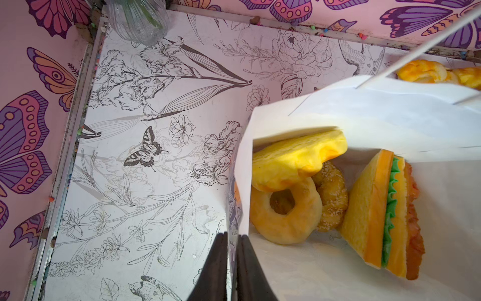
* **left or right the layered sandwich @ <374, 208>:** Right
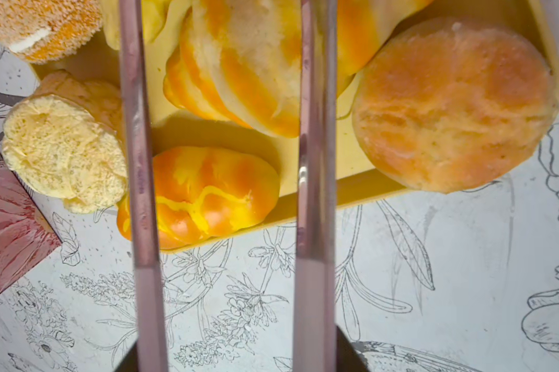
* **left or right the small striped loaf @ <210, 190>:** Left
